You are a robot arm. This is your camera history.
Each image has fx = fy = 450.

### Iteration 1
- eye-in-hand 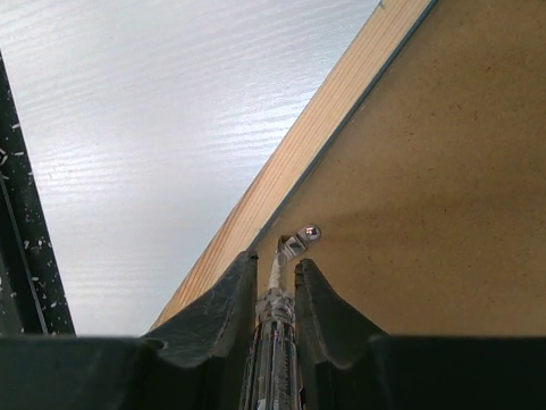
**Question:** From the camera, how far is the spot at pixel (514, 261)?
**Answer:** Around 16.6 cm


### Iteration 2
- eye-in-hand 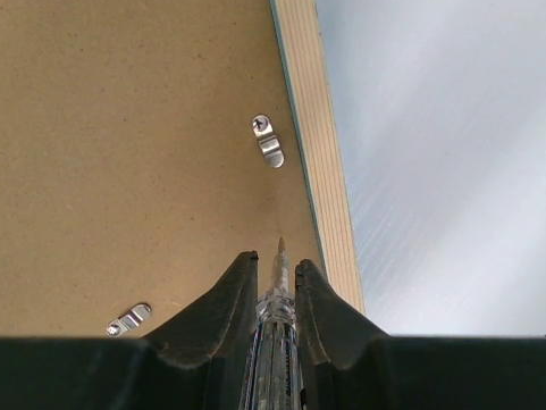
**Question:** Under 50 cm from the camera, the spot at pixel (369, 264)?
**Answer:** Yes

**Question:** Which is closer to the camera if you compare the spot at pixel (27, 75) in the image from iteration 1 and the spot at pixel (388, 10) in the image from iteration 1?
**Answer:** The spot at pixel (388, 10) in the image from iteration 1

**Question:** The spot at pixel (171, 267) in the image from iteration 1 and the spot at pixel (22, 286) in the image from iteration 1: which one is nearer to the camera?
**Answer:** The spot at pixel (171, 267) in the image from iteration 1


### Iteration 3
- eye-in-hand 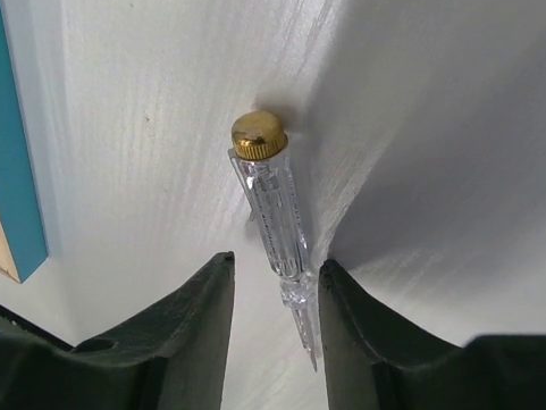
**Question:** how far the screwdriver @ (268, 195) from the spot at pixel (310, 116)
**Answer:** Around 2.4 cm

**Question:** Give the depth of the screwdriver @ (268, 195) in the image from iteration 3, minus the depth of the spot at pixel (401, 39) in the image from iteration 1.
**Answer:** -3.8 cm

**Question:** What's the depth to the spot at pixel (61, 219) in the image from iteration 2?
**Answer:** Around 18.9 cm

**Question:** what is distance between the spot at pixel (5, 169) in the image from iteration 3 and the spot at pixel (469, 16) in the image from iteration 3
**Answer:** Around 16.8 cm

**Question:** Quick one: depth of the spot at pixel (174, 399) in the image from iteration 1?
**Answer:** Around 4.8 cm

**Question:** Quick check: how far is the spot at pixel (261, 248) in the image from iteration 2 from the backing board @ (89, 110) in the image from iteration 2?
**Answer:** Around 9.4 cm

